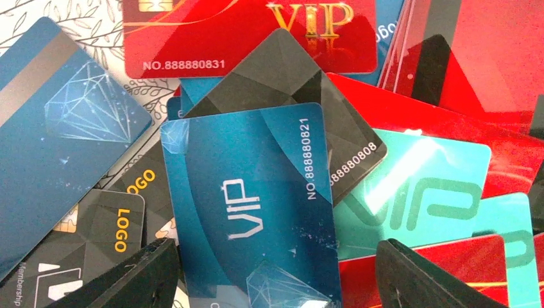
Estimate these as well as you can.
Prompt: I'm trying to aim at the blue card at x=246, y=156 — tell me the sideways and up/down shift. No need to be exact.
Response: left by 1 centimeter / up by 4 centimeters

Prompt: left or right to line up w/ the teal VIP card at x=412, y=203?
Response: right

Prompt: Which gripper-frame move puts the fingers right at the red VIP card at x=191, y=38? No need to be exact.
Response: left by 3 centimeters / up by 7 centimeters / forward by 3 centimeters

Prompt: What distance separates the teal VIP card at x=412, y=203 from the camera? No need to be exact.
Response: 10 centimeters

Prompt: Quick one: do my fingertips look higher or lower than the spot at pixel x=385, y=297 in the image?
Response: higher

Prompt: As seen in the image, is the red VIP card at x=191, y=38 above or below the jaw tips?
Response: above

